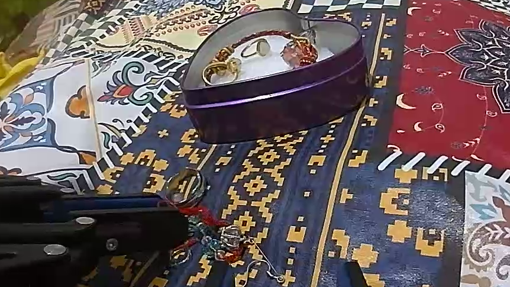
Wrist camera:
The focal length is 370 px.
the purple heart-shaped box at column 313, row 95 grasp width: 9 centimetres
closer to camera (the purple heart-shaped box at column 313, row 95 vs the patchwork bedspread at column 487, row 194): the patchwork bedspread
